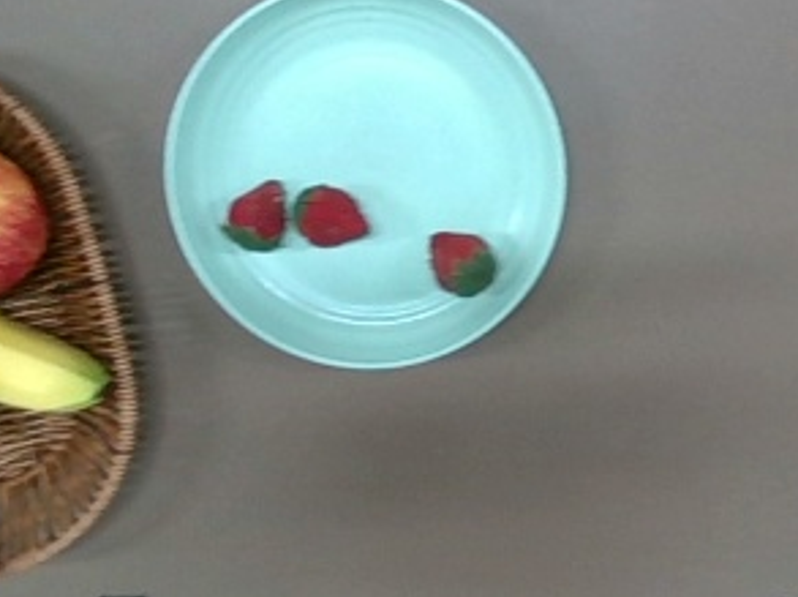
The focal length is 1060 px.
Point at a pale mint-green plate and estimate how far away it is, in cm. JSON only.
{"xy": [377, 88], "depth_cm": 54.4}
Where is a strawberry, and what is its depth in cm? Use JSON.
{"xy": [328, 219], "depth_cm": 53.3}
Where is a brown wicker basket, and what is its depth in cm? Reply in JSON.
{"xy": [25, 483], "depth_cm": 55.8}
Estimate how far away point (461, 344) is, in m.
0.547
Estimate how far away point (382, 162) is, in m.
0.550
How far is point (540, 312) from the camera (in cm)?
57.0
